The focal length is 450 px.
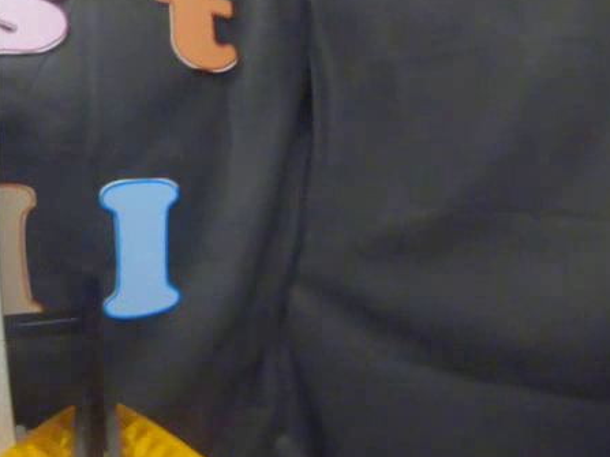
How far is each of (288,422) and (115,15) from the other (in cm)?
128.0

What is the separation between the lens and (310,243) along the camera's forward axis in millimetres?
1076

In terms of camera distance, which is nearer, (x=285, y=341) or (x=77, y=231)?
(x=77, y=231)

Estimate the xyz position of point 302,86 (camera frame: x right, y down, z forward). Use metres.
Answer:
(0.019, -0.384, 1.037)

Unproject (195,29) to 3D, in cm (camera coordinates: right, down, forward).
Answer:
(-20.2, -51.1, 88.4)

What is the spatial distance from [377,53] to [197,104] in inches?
17.71

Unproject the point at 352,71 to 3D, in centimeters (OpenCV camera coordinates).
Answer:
(14.7, -40.6, 99.7)

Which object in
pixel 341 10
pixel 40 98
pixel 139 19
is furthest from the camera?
pixel 341 10

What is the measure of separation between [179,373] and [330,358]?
0.370 metres

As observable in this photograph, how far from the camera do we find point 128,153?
0.805 metres

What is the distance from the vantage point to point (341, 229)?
3.349 ft

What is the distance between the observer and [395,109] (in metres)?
0.932

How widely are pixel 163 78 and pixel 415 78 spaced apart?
55.1cm

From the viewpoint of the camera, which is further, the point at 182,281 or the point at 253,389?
the point at 253,389

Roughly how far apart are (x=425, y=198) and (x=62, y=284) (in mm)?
759

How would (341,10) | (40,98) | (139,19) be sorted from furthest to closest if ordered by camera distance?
(341,10) > (139,19) > (40,98)

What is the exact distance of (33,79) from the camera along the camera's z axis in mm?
639

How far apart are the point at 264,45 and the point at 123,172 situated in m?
0.502

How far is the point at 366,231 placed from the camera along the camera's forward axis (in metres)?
0.978

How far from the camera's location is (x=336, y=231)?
40.67 inches

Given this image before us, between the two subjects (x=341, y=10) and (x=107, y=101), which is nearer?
(x=107, y=101)

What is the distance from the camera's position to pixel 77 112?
0.726 m

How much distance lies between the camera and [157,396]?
93.1cm
